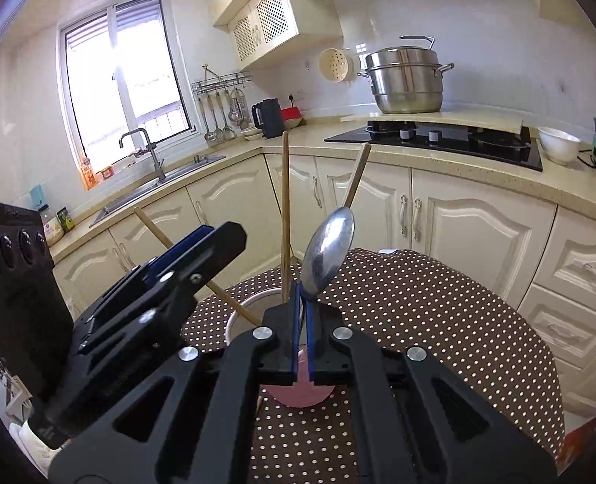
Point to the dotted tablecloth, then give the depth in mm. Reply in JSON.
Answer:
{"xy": [434, 317], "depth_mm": 258}

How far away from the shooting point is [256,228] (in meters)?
1.292

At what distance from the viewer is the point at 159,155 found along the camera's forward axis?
4.393 feet

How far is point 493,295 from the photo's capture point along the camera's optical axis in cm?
24.2

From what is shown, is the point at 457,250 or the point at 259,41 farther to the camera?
the point at 259,41

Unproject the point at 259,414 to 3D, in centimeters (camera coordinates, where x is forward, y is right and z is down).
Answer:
(21.2, -4.3, 19.3)

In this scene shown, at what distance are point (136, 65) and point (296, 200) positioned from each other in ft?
5.046

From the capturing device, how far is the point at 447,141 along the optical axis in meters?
0.545

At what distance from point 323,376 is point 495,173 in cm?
54.0

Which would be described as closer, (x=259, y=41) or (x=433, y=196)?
(x=433, y=196)

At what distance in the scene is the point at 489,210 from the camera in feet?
1.388

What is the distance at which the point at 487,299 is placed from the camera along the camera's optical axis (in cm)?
24.2

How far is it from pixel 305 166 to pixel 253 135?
0.690m

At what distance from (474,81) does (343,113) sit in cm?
82.7

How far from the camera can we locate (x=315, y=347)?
8.2cm

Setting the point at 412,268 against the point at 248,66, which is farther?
the point at 248,66

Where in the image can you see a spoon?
(328, 251)

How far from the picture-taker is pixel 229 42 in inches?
49.70

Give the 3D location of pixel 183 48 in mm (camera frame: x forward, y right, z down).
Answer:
(1119, -829, -1360)
